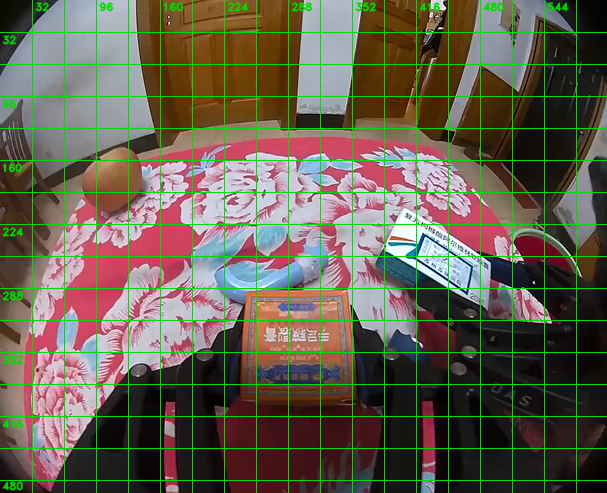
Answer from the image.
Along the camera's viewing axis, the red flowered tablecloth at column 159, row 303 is 0.14 metres out.
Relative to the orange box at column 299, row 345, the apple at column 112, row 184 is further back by 0.08 metres.
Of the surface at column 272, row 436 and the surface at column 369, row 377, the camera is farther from the surface at column 272, row 436.
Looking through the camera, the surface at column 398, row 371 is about 0.06 metres away.
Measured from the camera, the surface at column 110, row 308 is 0.13 metres away.
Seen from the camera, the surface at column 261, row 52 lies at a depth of 1.10 metres.
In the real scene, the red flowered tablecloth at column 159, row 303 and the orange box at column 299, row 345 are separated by 0.11 metres, point to point.
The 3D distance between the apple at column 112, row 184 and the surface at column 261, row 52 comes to 1.55 metres.
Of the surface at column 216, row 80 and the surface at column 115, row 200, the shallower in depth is the surface at column 115, row 200.
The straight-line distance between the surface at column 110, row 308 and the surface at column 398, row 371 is 0.19 metres.
